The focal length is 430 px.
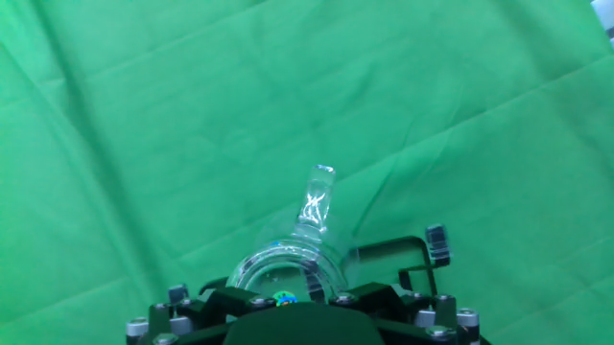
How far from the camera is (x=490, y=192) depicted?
38.7 cm

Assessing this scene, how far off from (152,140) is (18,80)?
12.7cm

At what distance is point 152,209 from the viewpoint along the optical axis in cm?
38.0

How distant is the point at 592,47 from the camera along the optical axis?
1.290ft

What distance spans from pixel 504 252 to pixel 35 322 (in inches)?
16.13

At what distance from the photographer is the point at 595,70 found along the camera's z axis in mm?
392

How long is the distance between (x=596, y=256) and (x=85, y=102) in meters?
0.471

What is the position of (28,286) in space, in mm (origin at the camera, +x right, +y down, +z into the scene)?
(-241, 101, 372)

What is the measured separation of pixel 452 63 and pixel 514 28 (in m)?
0.066

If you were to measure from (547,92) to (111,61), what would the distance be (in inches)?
15.38

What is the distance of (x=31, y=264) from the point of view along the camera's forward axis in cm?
37.3

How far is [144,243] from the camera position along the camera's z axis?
1.237 feet

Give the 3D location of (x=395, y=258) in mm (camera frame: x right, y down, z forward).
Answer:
(76, 79, 382)

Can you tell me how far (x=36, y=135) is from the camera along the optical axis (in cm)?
37.9

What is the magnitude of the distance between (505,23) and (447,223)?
0.189m

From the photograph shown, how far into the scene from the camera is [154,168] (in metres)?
0.382

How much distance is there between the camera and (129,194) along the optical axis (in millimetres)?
380

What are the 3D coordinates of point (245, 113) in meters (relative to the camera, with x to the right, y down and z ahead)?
(-0.058, -0.049, 0.387)
